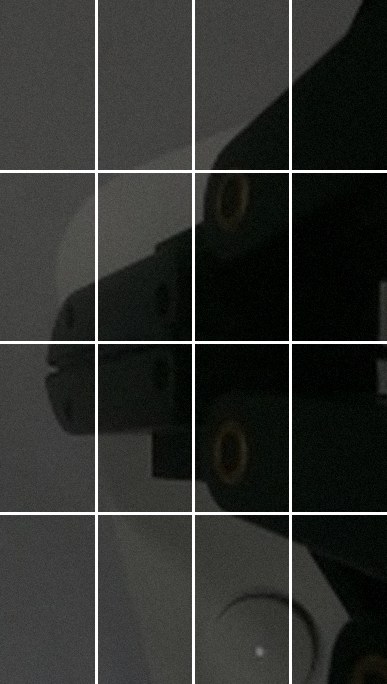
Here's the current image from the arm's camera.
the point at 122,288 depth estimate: 90 millimeters.
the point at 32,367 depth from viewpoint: 148 millimeters.
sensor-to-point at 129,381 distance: 87 millimeters.
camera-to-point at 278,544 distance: 101 millimeters.
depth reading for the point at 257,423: 71 millimeters.
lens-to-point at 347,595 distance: 68 millimeters.
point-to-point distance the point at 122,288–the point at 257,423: 28 millimeters.
